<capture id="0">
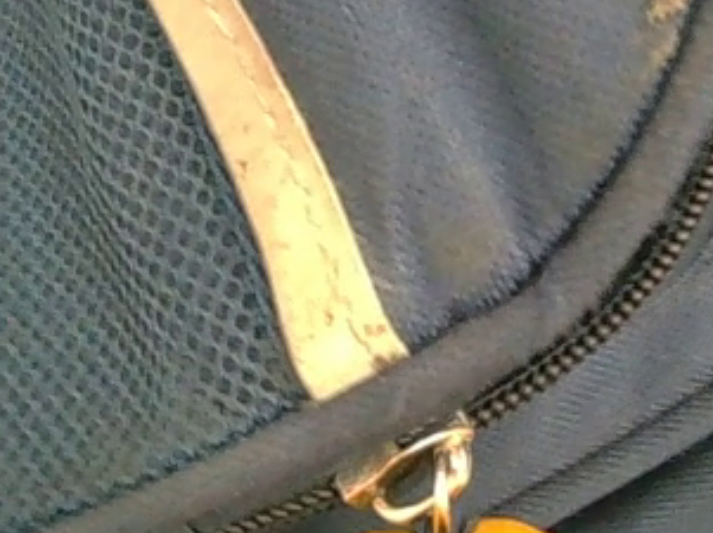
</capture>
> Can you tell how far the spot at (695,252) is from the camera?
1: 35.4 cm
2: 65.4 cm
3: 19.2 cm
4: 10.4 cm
4
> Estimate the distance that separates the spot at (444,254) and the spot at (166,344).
2.9 cm
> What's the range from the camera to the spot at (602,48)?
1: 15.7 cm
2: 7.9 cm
2
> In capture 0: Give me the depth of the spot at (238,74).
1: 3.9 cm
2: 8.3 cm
2
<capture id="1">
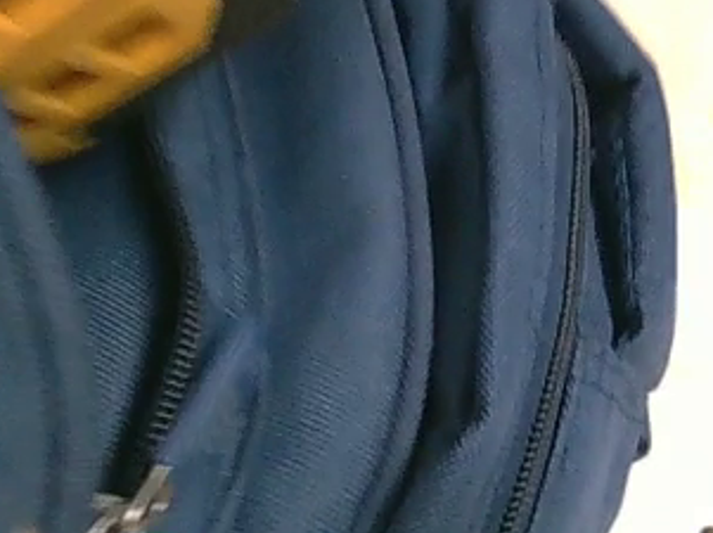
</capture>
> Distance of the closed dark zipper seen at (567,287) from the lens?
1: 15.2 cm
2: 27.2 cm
1
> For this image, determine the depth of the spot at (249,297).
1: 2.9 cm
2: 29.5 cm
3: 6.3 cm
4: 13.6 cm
4
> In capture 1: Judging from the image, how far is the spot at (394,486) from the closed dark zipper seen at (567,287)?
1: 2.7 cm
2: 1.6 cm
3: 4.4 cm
3
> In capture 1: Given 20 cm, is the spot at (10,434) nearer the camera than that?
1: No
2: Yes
2
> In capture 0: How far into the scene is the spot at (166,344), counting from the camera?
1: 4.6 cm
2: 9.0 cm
2
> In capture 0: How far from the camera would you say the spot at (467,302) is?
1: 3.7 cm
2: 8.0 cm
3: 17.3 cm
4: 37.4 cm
2
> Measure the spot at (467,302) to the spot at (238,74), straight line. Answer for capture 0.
2.9 cm
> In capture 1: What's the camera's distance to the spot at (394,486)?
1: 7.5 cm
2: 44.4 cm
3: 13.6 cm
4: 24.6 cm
3
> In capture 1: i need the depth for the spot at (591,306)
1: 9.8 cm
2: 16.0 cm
2
